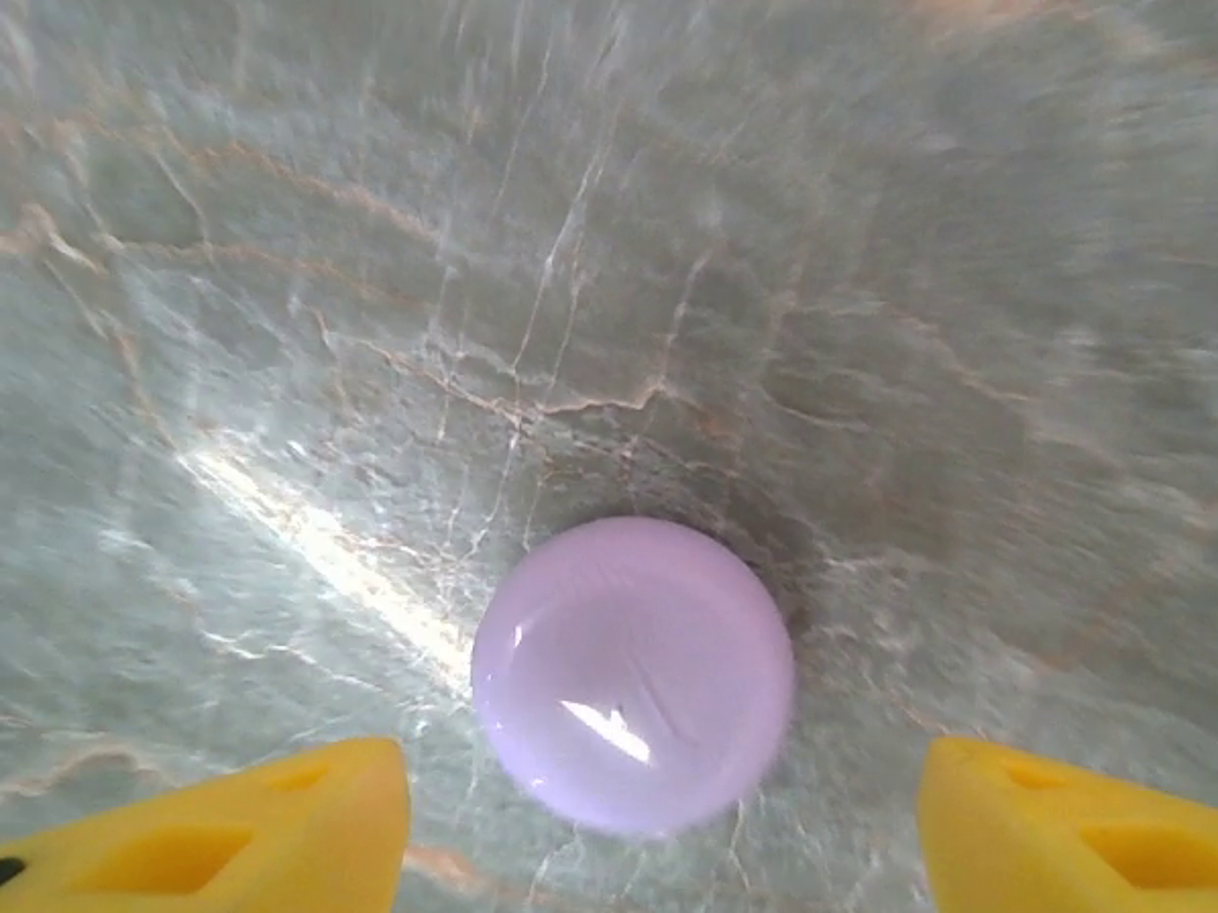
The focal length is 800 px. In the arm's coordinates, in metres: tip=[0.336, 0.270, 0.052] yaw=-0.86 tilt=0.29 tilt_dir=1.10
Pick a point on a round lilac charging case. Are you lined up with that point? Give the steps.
Round lilac charging case: pixel (636, 677)
Going straight down, the gripper lands at: (679, 692)
Gap right in the image ~ -0.007 m
Gap up in the image ~ 0.002 m
Image right, in the arm's axes = (cos(yaw), sin(yaw)) = (cos(-0.86), sin(-0.86)) = (0.652, -0.758)
Image up, in the arm's axes = (-sin(yaw), cos(yaw)) = (0.758, 0.652)
Move = gap right * image right + gap up * image up = -0.007 * (0.652, -0.758) + 0.002 * (0.758, 0.652) = (-0.003, 0.007) m
Goal = tip + move = (0.336, 0.270) + (-0.003, 0.007) = (0.333, 0.277) m
Length of the move = sqrt((-0.003)**2 + 0.007**2) = 0.008 m
Lined up (within 0.02 m)? 0.008 < 0.02, so yes
